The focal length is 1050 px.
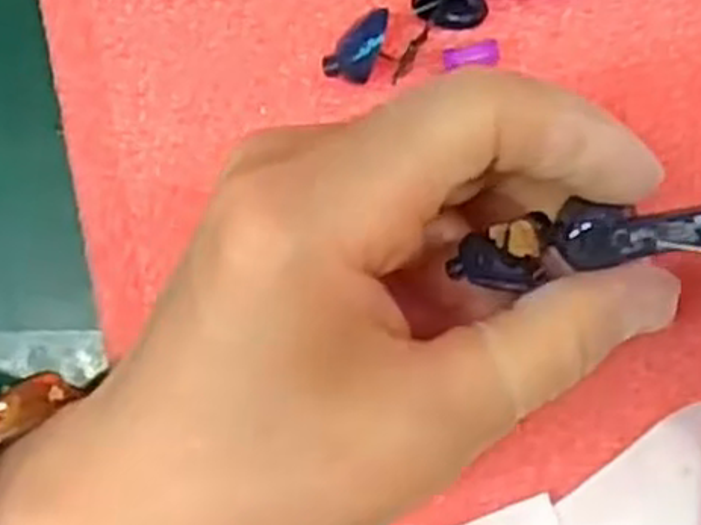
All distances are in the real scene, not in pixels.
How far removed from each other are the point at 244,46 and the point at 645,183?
0.097 m

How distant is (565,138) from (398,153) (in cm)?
3.1

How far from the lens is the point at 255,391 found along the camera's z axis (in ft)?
0.553

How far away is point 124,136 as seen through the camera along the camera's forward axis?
239mm

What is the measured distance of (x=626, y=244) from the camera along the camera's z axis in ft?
0.614

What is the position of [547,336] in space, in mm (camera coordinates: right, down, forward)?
(34, 13, 181)

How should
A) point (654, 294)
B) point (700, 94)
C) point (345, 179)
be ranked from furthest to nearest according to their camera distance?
point (700, 94) → point (654, 294) → point (345, 179)

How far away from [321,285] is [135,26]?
104 mm

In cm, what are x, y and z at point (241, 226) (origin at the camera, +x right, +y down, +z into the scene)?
(-1.7, -0.6, 16.2)

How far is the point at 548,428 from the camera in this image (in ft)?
0.739

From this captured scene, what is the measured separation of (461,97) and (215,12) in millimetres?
87

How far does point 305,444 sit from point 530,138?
0.203 ft

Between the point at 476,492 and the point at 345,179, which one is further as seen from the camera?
the point at 476,492

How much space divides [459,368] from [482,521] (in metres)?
0.062

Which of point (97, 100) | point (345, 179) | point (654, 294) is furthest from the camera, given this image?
point (97, 100)

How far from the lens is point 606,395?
22.3 centimetres

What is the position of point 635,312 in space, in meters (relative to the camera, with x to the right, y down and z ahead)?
(0.052, 0.009, 0.187)

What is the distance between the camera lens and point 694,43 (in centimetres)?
21.8

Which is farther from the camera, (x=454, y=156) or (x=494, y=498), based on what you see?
(x=494, y=498)

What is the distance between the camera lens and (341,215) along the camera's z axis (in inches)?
6.34

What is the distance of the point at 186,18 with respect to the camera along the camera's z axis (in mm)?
236

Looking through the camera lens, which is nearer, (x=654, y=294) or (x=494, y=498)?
(x=654, y=294)

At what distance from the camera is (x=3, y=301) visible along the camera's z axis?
0.261 meters
